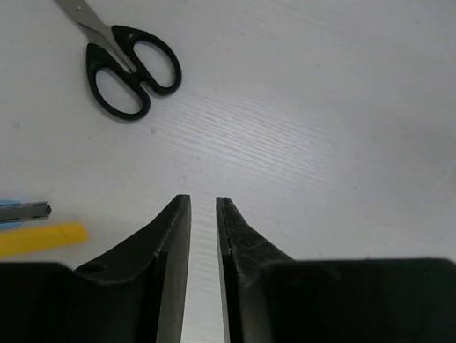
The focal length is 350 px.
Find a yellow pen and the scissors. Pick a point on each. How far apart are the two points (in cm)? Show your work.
Yellow pen: at (20, 240), depth ~ 21.7 cm
Scissors: at (121, 39), depth ~ 23.8 cm
Offset in the image plane ~ 14.7 cm
Depth offset = 23.8 - 21.7 = 2.1 cm
Straight-line distance = sqrt(offset in the image plane**2 + depth offset**2) = sqrt(14.7**2 + 2.1**2) = 14.8 cm
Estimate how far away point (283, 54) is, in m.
0.277
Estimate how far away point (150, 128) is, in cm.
24.7
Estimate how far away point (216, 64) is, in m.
0.262
